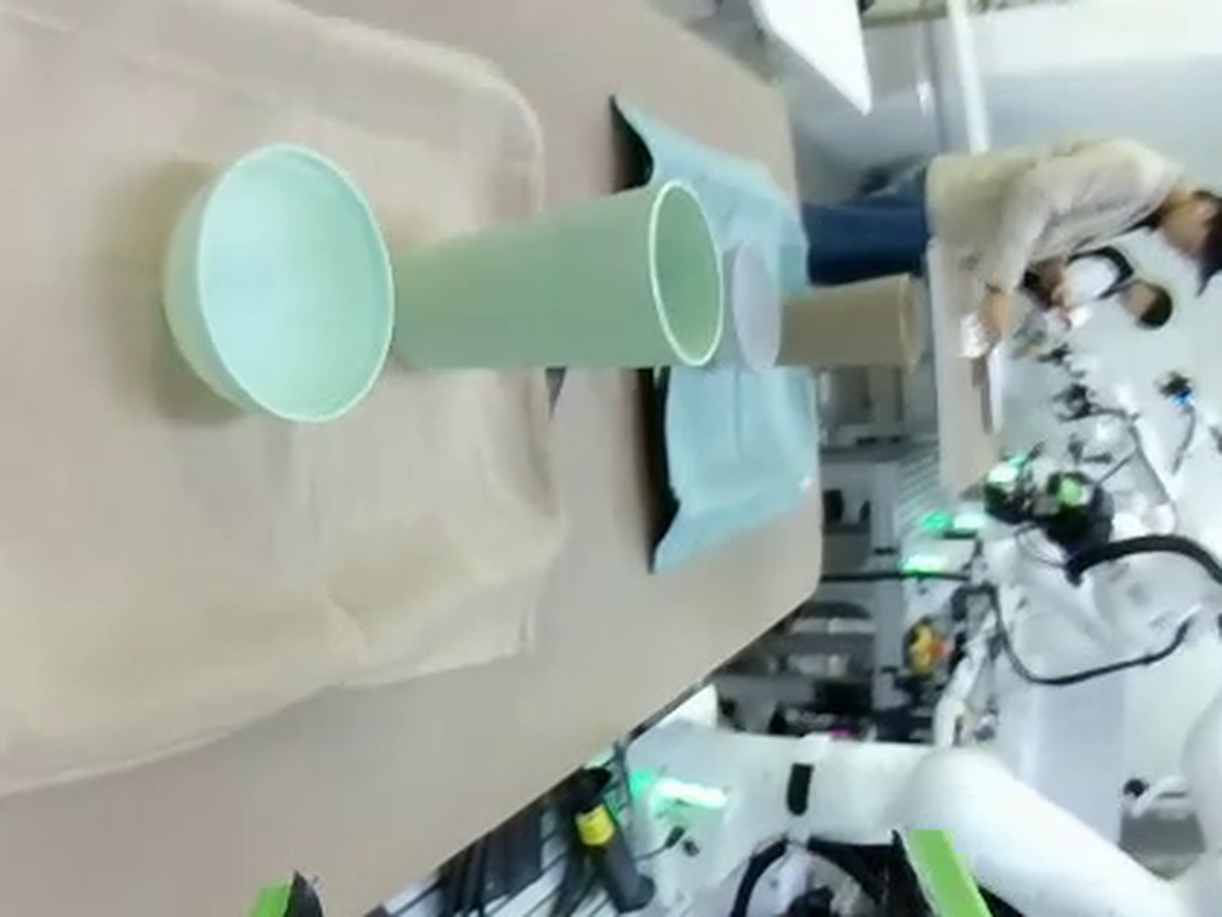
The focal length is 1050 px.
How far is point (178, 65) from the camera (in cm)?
44.0
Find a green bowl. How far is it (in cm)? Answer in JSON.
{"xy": [283, 285], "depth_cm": 46.0}
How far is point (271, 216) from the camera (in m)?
0.452
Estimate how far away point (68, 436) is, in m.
0.396
